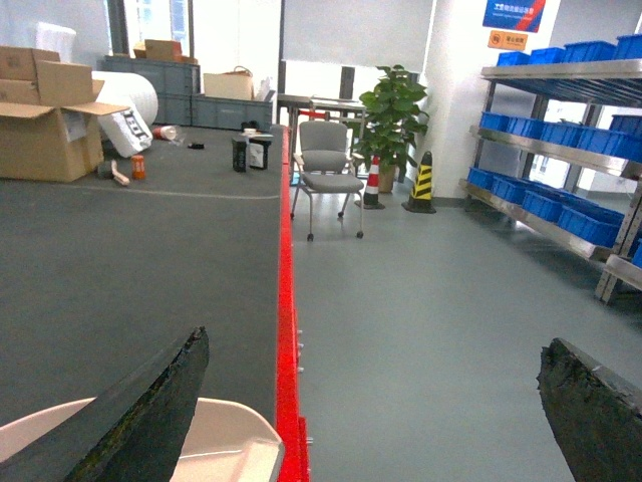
The lateral offset of the tray at [232, 442] from the gripper fingertips is 7.6 cm to the left.
In the tool frame, the up-or-down offset from the tool line to the tray at [232, 442] is 18.4 cm down.
